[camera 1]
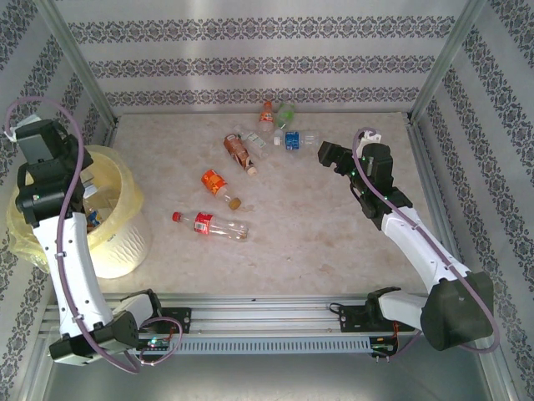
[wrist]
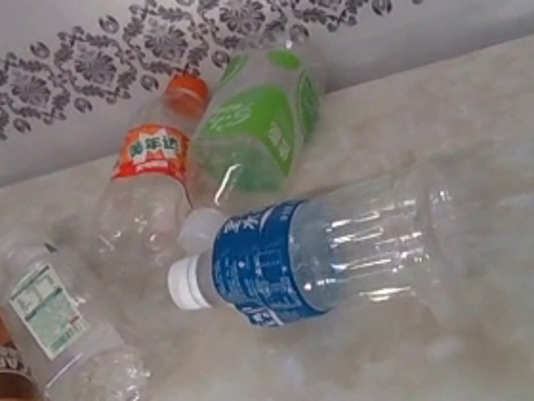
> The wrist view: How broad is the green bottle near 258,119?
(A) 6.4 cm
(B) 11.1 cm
A
